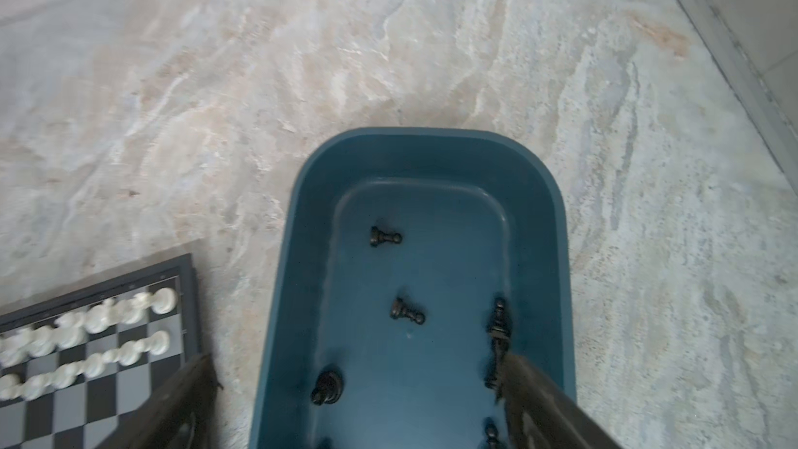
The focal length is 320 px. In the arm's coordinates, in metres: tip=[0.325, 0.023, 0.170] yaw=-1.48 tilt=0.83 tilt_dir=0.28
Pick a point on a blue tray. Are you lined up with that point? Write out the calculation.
Blue tray: pixel (461, 190)
Where the gripper would land if it went straight down: (395, 335)
Error right in the image ~ 0.057 m
Error up in the image ~ 0.100 m
Image right, in the arm's axes = (cos(yaw), sin(yaw)) = (cos(-1.48), sin(-1.48)) = (0.091, -0.996)
Image up, in the arm's axes = (-sin(yaw), cos(yaw)) = (0.996, 0.091)
Move = error right * image right + error up * image up = 0.057 * (0.091, -0.996) + 0.100 * (0.996, 0.091) = (0.105, -0.048) m
Goal = tip + move = (0.325, 0.023) + (0.105, -0.048) = (0.430, -0.025) m
Distance to move = sqrt(0.105**2 + (-0.048)**2) = 0.115 m
Lined up (within 0.02 m)? 0.115 >= 0.02, so no
